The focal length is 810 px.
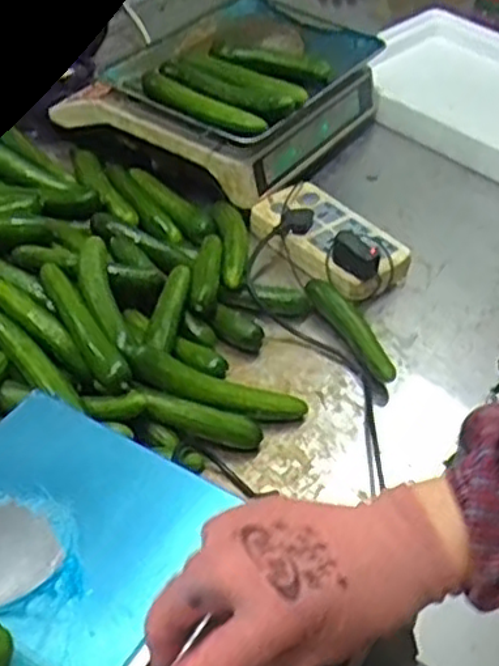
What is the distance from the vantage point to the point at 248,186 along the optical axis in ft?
3.130

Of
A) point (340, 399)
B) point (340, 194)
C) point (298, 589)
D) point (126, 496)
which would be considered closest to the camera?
point (298, 589)

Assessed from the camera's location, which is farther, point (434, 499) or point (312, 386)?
point (312, 386)

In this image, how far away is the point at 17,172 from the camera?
928 mm

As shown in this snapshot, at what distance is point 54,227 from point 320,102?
1.217 feet

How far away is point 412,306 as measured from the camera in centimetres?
88.7

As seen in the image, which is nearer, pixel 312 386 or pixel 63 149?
pixel 312 386

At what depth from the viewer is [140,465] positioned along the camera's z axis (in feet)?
1.672

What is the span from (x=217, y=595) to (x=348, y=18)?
134.0 centimetres

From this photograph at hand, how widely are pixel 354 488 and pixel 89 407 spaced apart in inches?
9.48

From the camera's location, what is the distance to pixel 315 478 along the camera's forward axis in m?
0.714

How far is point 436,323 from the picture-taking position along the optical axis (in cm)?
86.5

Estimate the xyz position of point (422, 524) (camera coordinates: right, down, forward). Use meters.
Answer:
(0.085, 0.094, 0.391)

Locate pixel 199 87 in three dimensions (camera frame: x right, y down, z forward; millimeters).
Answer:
(-57, -282, 966)

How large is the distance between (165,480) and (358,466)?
10.68 inches

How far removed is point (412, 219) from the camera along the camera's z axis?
1003mm

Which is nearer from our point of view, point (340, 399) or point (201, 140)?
point (340, 399)

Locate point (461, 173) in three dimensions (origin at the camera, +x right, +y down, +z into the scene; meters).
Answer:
(0.270, -0.202, 1.037)

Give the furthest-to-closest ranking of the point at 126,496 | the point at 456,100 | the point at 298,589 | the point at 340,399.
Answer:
the point at 456,100, the point at 340,399, the point at 126,496, the point at 298,589

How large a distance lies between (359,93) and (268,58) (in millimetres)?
151

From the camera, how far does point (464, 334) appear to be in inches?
33.91

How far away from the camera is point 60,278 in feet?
2.511

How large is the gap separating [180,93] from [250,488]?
485mm
